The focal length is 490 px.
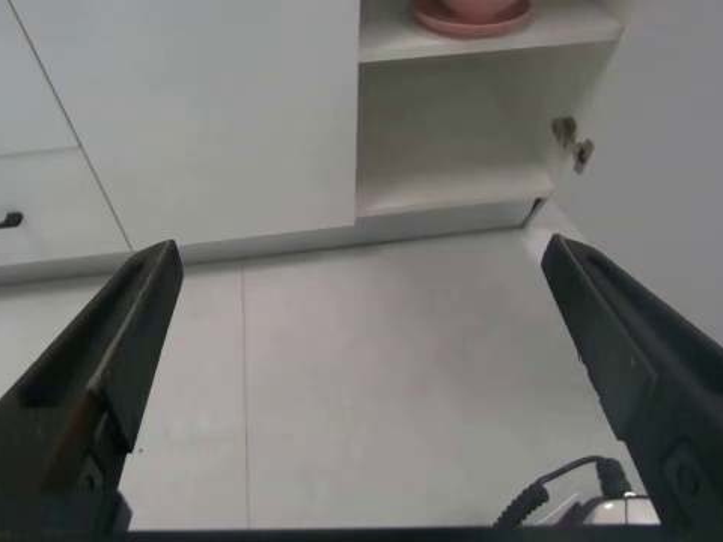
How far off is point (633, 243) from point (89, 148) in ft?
2.558

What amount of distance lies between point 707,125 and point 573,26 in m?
0.222

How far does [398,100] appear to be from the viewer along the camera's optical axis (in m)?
1.072

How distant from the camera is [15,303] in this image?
2.761ft

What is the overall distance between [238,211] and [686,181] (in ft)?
2.030

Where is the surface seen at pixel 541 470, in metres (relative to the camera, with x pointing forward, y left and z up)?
(0.719, -0.255, -0.285)

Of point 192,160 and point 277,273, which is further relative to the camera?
point 277,273

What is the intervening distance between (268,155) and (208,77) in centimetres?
14.1

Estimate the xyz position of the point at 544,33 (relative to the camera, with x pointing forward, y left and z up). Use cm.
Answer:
(67.9, -24.3, 31.8)

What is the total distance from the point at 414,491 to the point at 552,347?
13.59 inches

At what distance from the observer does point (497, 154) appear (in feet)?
3.177

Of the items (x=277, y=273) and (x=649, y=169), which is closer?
(x=649, y=169)

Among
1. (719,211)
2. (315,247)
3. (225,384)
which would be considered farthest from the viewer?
(315,247)

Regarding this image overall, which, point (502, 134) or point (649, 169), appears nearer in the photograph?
point (649, 169)

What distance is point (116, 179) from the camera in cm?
68.6

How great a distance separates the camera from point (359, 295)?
900 mm

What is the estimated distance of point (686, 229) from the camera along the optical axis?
66.3cm

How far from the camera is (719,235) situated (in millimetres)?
622

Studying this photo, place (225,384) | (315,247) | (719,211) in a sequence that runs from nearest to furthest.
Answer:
(719,211) < (225,384) < (315,247)

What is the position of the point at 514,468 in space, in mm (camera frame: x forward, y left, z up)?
(721, -217, -285)

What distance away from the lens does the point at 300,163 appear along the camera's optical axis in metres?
0.734

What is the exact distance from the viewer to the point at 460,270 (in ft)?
3.113

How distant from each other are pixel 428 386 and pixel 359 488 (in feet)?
0.638
